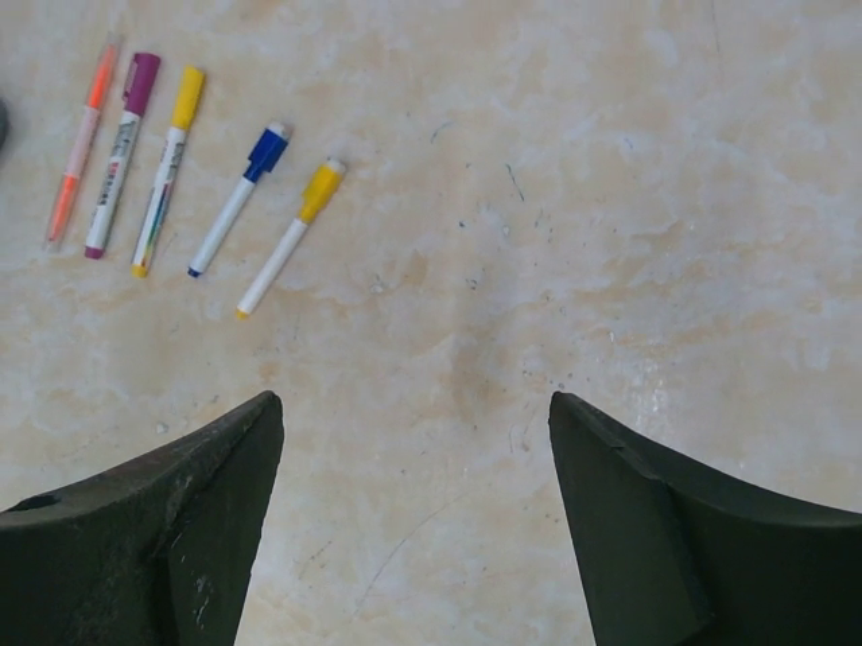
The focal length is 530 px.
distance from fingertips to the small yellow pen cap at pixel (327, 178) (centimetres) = 21
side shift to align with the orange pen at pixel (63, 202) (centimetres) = left 24
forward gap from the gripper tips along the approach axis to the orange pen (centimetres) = 21
